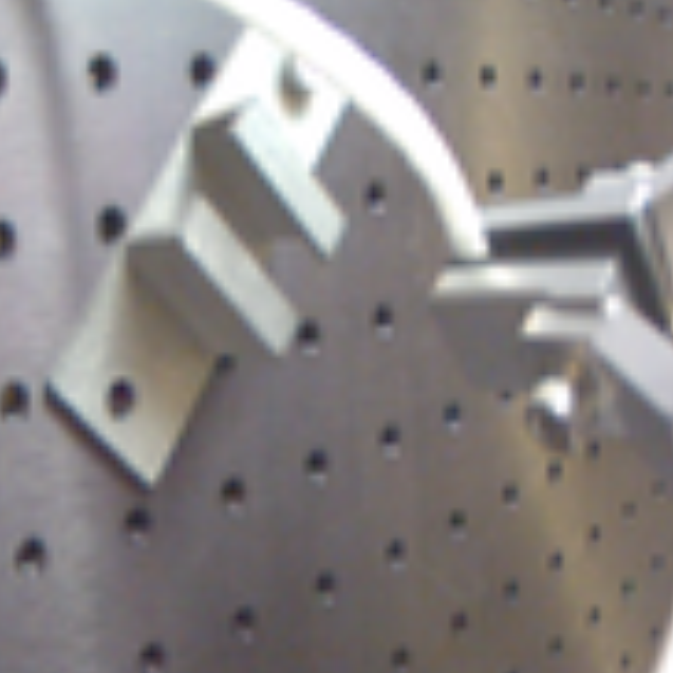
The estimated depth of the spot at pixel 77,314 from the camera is 15 centimetres.
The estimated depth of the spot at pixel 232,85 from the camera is 17 centimetres.
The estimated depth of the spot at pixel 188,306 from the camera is 16 centimetres.
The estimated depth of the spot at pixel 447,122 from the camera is 22 centimetres.
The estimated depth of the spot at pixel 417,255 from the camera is 21 centimetres.
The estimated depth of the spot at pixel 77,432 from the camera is 15 centimetres.
